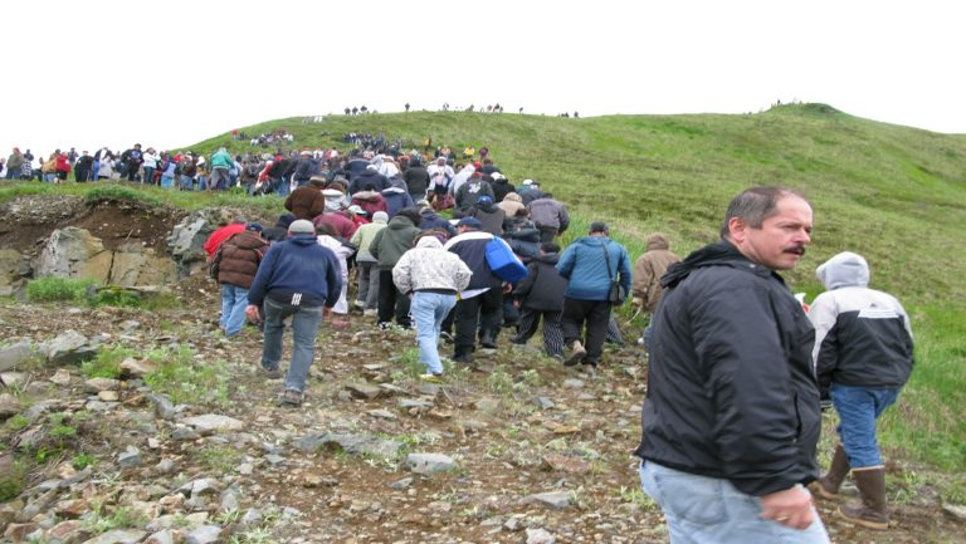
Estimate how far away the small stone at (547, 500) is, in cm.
619.5
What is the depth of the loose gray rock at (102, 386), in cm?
819.5
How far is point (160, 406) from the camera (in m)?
7.691
